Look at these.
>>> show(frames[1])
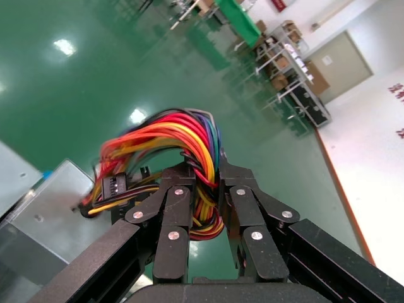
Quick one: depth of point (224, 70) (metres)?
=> 4.50
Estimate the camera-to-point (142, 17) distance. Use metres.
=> 3.01
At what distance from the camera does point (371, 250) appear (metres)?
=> 4.40
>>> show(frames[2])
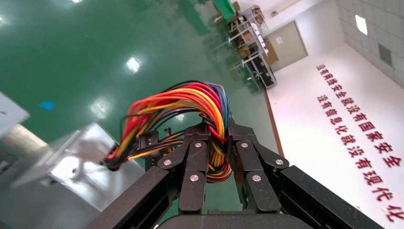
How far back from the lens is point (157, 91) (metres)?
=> 2.08
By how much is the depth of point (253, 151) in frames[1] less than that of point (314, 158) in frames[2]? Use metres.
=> 1.05
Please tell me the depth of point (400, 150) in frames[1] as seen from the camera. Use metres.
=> 5.15
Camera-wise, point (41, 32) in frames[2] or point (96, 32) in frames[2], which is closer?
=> point (41, 32) in frames[2]
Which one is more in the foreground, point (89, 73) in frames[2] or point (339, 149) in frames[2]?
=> point (89, 73) in frames[2]
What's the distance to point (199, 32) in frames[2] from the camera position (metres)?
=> 4.08
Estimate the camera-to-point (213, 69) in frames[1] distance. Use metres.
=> 4.02
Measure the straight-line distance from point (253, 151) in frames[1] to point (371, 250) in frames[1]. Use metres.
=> 2.59
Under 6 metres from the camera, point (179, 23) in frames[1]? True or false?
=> True.
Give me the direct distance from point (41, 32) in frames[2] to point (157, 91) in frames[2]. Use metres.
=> 1.02
